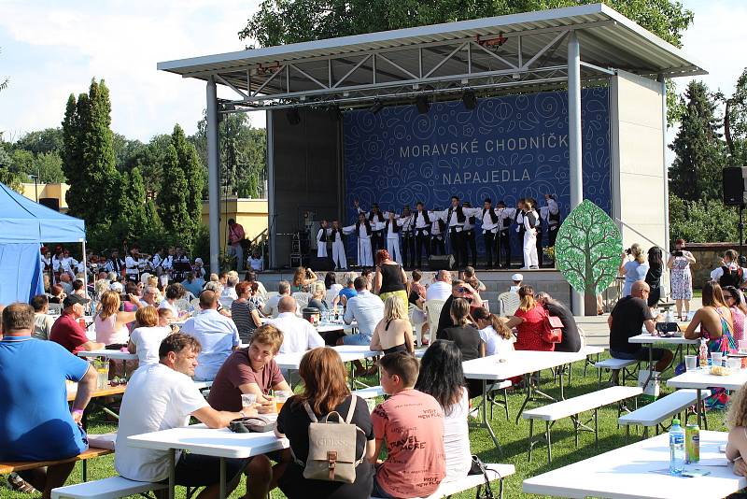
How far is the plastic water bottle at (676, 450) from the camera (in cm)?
390.2
